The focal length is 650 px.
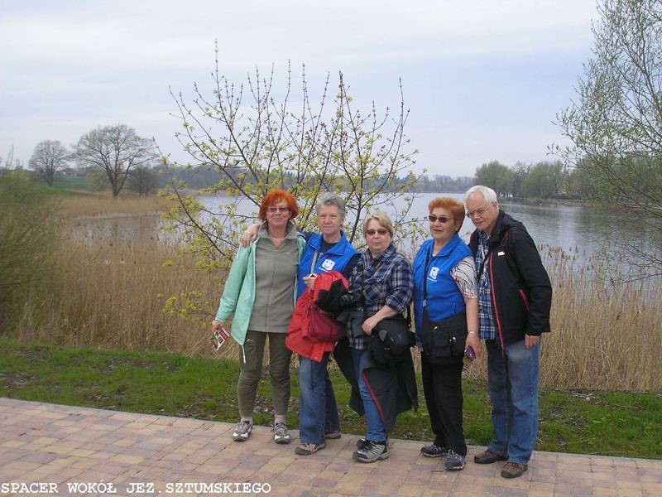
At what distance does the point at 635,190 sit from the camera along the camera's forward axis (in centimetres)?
985

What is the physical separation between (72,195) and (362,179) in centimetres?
3463

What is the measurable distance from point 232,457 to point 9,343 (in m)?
4.56

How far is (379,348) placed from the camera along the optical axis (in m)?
4.03

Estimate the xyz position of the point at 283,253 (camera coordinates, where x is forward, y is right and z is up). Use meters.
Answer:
(4.50, -0.33, -0.03)

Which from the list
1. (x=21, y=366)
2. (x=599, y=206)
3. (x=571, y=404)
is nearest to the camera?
(x=571, y=404)

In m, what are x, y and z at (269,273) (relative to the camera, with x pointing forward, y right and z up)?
(4.45, -0.42, -0.17)

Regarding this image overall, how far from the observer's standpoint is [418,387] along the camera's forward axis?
5.89 meters

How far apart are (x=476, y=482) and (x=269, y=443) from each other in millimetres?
1451

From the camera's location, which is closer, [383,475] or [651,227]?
[383,475]

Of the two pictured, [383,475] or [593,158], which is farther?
[593,158]

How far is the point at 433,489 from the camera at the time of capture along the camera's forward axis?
375 centimetres

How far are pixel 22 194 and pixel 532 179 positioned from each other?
9.47 m

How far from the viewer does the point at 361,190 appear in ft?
21.6

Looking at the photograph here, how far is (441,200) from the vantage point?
158 inches

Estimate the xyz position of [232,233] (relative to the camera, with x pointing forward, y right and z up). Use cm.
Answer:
(674, -101, 16)

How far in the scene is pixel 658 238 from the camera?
1012 cm

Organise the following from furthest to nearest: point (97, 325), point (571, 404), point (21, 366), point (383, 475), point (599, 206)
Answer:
1. point (599, 206)
2. point (97, 325)
3. point (21, 366)
4. point (571, 404)
5. point (383, 475)

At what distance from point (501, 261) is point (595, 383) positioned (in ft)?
11.5

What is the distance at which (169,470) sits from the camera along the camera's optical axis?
4.03 metres

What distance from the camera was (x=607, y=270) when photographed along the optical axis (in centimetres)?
962

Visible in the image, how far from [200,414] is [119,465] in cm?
118

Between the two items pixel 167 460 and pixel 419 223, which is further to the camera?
pixel 419 223
